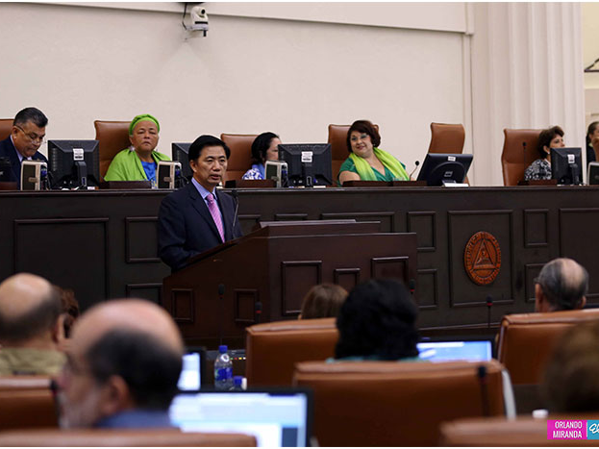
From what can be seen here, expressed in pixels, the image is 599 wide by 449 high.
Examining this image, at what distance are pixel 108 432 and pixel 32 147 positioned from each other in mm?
9619

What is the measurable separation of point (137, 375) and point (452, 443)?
462mm

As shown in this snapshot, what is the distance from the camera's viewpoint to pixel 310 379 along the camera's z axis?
3.28 metres

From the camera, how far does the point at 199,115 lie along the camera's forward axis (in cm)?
1839

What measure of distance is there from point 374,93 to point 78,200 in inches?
398

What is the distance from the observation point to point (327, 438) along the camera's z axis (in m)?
3.43

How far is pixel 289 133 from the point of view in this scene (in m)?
19.5

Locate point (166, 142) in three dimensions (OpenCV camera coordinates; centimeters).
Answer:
(-138, -85, 1808)

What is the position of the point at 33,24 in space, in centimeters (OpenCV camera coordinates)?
(-257, -193, 1678)

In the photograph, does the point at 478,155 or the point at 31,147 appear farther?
the point at 478,155

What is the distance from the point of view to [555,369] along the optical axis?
2422 millimetres

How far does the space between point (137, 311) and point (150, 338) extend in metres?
0.06

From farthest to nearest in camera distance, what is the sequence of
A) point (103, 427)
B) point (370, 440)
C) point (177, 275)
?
point (177, 275)
point (370, 440)
point (103, 427)

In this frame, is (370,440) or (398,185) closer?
(370,440)

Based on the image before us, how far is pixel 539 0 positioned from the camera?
793 inches

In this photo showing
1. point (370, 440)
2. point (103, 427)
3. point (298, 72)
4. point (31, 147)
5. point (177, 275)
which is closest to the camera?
point (103, 427)

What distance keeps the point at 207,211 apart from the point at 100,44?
8.45 m

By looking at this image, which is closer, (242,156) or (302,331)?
(302,331)

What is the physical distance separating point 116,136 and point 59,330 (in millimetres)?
9762

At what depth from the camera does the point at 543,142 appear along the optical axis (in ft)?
50.4

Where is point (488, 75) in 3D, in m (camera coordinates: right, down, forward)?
(2.30, -1.81, 21.09)

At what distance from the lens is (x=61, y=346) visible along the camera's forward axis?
13.4 feet

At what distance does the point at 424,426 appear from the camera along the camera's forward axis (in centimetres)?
333
